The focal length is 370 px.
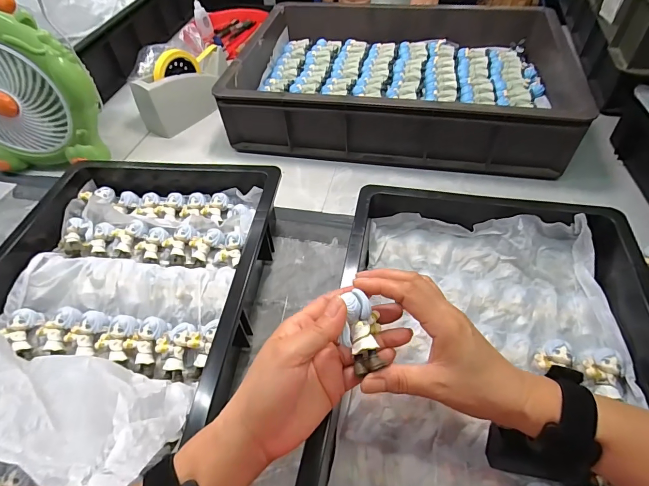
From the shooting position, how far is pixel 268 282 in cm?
48.0

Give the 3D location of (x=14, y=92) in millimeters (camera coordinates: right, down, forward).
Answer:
(-440, -215, 535)

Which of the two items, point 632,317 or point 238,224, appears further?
point 238,224

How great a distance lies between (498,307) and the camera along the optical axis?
41.1 centimetres

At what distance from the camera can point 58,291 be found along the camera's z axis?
0.428 metres

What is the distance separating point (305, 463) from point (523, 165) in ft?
1.648

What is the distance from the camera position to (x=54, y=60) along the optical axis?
507mm

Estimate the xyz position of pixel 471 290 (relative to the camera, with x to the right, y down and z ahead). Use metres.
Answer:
(0.168, 0.054, 0.419)

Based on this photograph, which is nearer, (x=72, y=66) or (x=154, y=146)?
(x=72, y=66)

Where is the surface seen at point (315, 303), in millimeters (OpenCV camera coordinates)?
(-7, 47, 292)

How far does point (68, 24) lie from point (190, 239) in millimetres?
687

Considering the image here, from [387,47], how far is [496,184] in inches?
14.76

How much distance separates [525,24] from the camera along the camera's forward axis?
2.210 feet

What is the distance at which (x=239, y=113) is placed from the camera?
0.589 m

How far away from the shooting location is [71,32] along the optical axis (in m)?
0.804

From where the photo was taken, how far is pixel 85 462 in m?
0.258

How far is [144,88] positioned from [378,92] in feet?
1.303

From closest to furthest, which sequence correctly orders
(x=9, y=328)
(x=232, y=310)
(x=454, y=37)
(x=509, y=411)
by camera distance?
(x=509, y=411) → (x=232, y=310) → (x=9, y=328) → (x=454, y=37)

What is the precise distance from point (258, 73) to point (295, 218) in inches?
12.30

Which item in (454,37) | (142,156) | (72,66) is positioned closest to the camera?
(72,66)

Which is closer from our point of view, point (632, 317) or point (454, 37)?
point (632, 317)

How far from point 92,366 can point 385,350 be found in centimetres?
24.7

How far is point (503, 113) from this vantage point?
499mm
